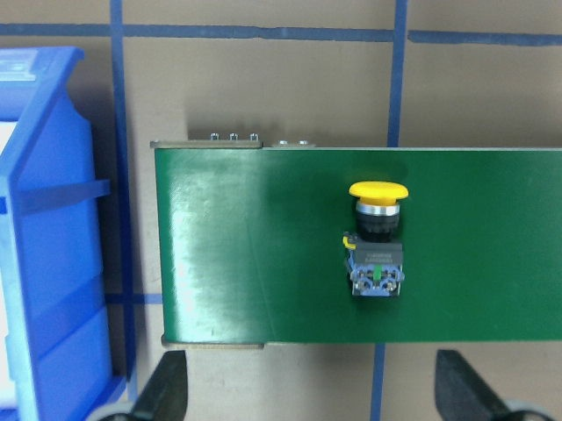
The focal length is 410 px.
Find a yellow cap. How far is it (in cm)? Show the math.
Position in the image: (378, 193)
Edge pixels: (348, 191), (407, 195)
Span in pixels = sqrt((407 - 348)**2 + (195 - 191)**2) = 59 px
Real span ~ 4.3 cm
Distance = focal length * real span / span in pixels = 410 * 4.3 / 59 = 29.9 cm
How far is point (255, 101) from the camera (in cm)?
35.7
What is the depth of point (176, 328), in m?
0.319
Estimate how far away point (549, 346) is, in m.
0.395
